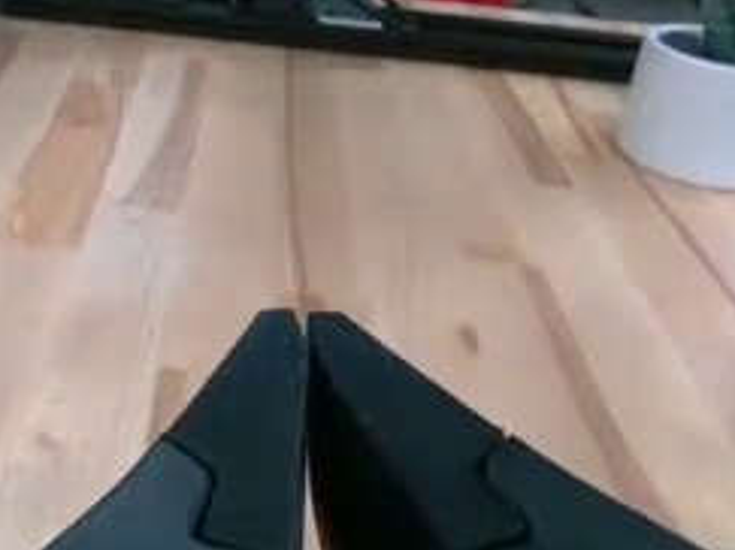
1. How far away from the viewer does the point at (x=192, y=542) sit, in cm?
6.0
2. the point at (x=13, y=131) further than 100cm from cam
no
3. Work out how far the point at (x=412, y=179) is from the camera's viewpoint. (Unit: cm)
55.7
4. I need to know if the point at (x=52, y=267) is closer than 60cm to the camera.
yes
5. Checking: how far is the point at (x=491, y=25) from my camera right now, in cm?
78.3
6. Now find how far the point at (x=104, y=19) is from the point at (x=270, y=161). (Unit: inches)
9.8
